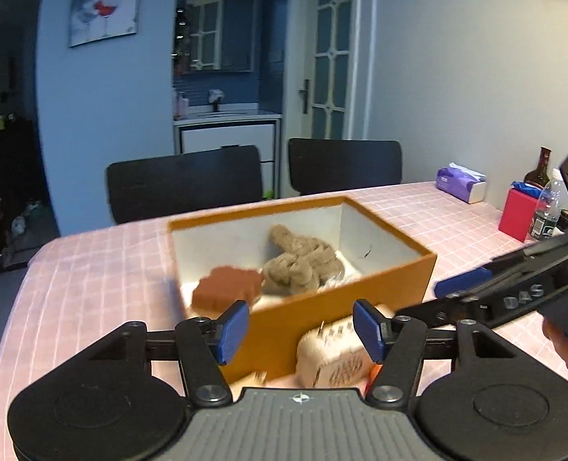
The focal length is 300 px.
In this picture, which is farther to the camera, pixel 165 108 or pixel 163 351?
pixel 165 108

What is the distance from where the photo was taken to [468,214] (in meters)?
0.736

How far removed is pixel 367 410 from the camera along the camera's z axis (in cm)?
5.4

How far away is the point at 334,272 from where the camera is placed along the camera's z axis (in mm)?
435

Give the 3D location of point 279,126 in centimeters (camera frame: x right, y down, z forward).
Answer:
(-3.7, -77.2, 213.1)

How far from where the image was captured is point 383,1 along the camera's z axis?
3.285ft

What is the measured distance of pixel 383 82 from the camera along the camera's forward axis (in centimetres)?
117.0

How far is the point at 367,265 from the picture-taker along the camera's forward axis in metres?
0.461

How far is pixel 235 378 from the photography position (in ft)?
0.890

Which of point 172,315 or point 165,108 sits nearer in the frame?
point 172,315

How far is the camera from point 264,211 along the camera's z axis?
1.481 ft

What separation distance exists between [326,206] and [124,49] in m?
1.718

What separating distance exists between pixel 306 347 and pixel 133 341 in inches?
8.19

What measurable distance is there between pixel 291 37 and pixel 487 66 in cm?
146.8

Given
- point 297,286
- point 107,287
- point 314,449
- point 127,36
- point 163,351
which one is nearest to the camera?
point 314,449

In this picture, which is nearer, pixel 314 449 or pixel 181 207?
pixel 314 449

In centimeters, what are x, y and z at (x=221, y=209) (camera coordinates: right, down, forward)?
(-15.1, -5.0, 71.0)

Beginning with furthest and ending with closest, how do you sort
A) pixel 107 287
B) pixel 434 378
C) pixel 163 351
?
pixel 107 287, pixel 434 378, pixel 163 351

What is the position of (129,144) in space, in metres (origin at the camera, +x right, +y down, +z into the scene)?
(-0.976, -0.539, 1.664)

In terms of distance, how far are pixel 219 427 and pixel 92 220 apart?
2139 millimetres

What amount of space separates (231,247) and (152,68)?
5.390ft

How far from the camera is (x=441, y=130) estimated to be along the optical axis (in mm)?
954

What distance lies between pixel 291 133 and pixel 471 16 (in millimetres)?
1553
